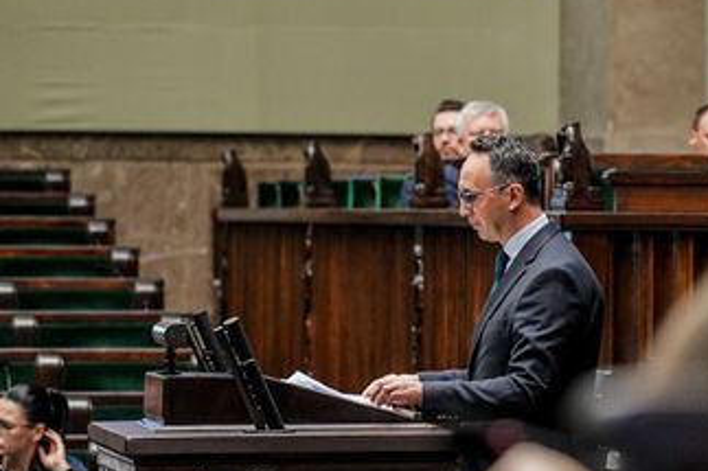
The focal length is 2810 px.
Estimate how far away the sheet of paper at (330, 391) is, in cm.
730.9
